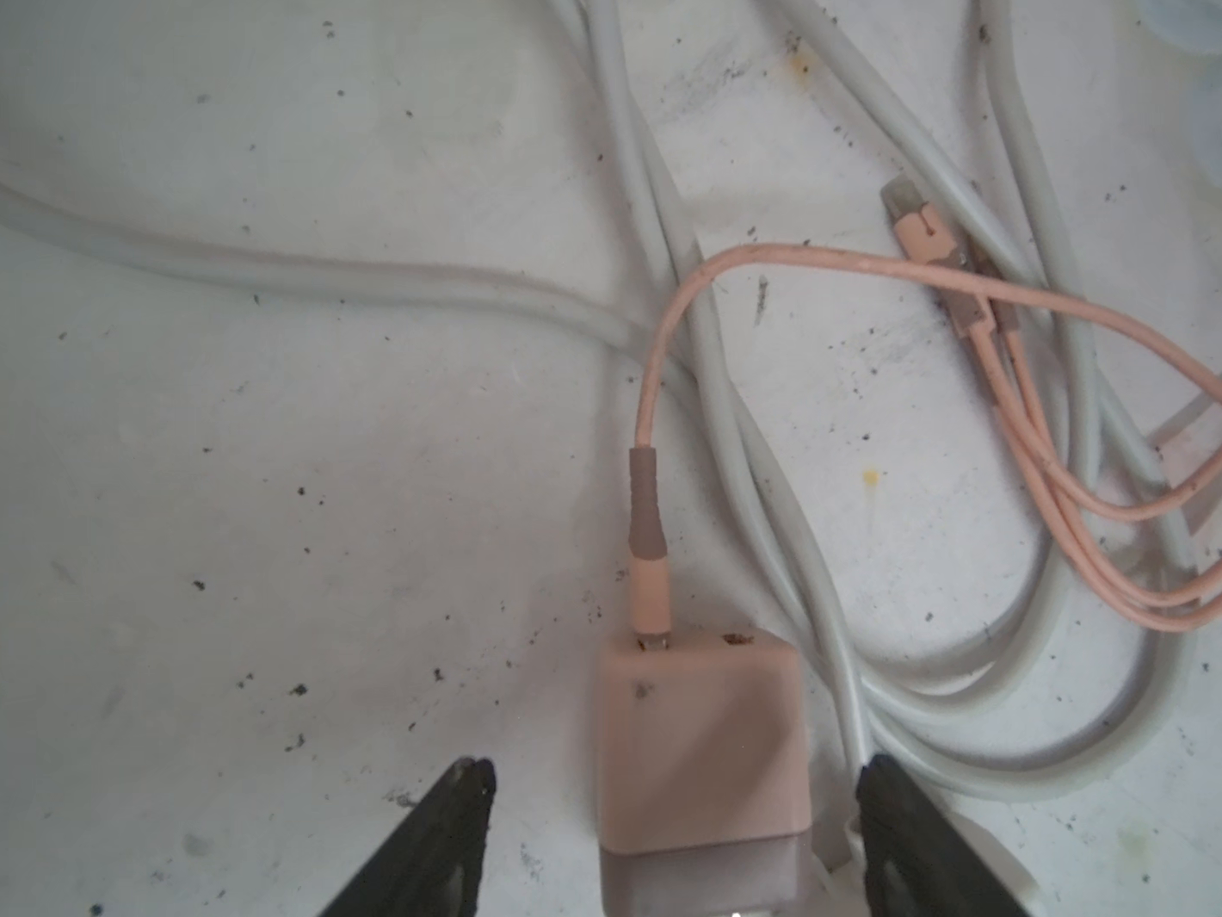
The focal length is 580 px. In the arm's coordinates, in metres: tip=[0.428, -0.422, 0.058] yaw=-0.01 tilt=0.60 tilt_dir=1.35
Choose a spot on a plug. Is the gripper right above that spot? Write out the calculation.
Plug: at (700, 739)
Where the gripper would land: (660, 764)
Error right in the picture ≈ 0.007 m
Error up in the picture ≈ 0.004 m
Picture right, in the arm's axes = (cos(yaw), sin(yaw)) = (cos(-0.01), sin(-0.01)) = (1.000, -0.010)
Picture up, in the arm's axes = (-sin(yaw), cos(yaw)) = (0.010, 1.000)
Move = error right · picture right + error up · picture up = 0.007 · (1.000, -0.010) + 0.004 · (0.010, 1.000) = (0.007, 0.004) m
Target = tip + move = (0.428, -0.422) + (0.007, 0.004) = (0.435, -0.418) m
Length of the move = √(0.007² + 0.004²) = 0.008 m
Lined up (within 0.02 m)? 0.008 < 0.02, so yes
